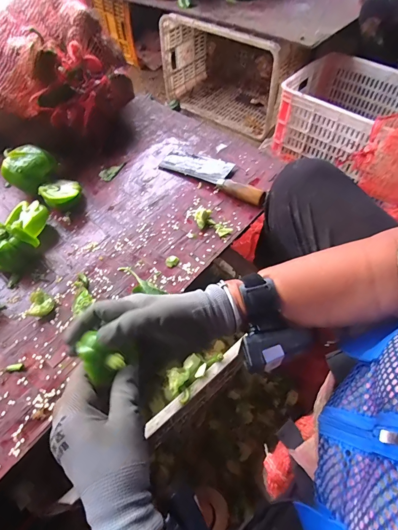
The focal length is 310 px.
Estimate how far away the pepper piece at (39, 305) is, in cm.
49.4
